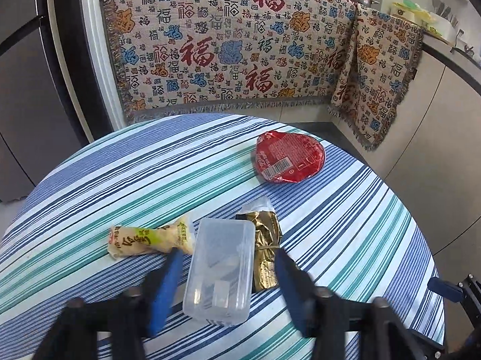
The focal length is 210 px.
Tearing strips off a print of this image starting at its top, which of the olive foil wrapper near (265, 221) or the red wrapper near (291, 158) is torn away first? The red wrapper
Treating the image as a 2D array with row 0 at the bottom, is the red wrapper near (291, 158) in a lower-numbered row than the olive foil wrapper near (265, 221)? No
